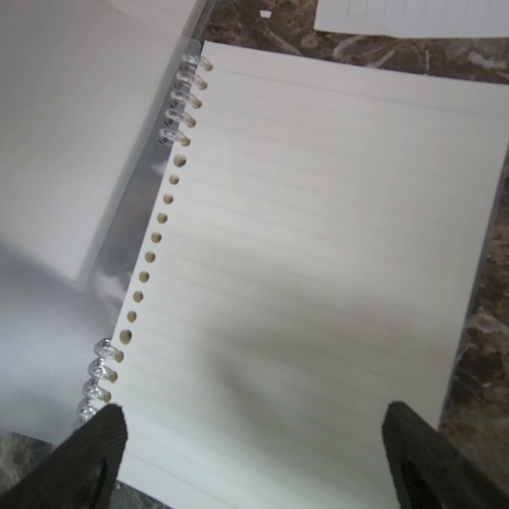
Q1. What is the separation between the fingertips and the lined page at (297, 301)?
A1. roughly 5 cm

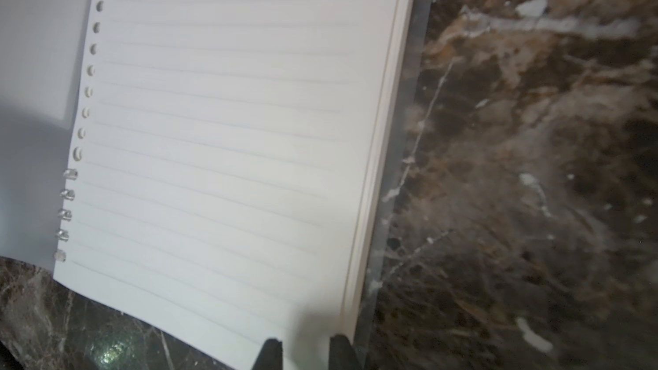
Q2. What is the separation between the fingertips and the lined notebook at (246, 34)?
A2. roughly 11 cm

